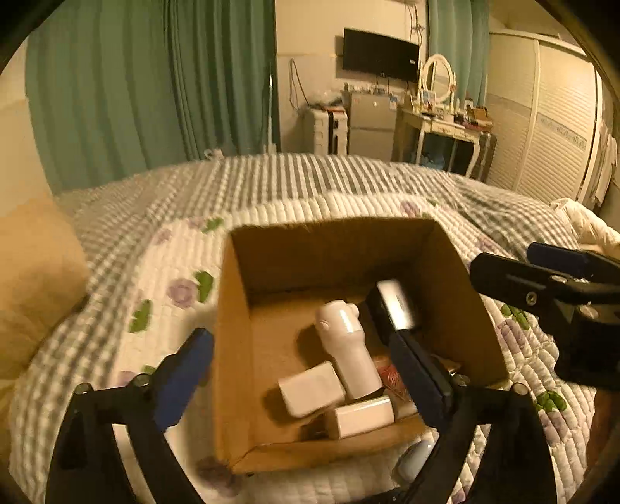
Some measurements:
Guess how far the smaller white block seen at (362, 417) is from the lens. Around 0.164 m.
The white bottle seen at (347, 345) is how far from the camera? 0.218 m.
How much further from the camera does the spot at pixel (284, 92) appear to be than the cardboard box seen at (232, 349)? 1.532 m more distance.
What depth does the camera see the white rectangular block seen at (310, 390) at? Roughly 0.203 m.
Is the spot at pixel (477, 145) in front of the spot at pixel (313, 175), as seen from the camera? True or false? False.
